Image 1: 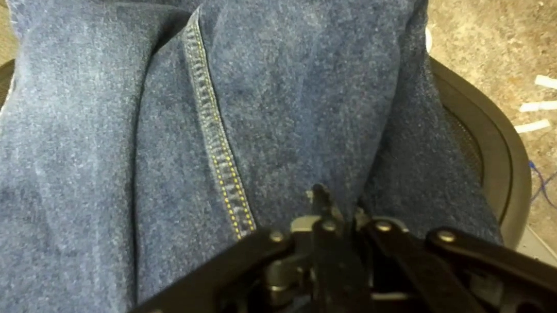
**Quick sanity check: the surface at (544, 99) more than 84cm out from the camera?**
Yes

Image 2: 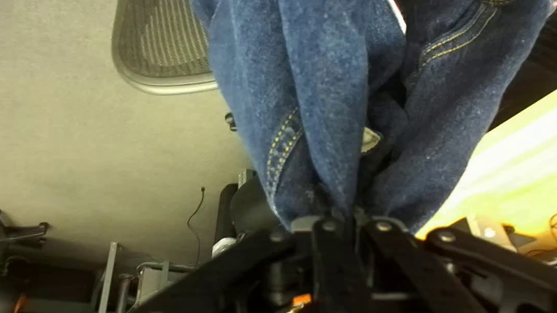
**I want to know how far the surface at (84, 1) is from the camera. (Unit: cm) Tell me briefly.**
148.4cm.

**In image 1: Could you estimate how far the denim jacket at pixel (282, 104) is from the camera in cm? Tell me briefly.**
The denim jacket at pixel (282, 104) sits about 19.5cm away.

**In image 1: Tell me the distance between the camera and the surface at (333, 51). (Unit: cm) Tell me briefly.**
Around 19.1cm.

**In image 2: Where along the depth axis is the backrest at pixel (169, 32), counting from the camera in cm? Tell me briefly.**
Its depth is about 55.4cm.

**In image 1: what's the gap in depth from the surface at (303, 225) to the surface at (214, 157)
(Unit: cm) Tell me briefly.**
The surface at (214, 157) is farther by 6.0cm.

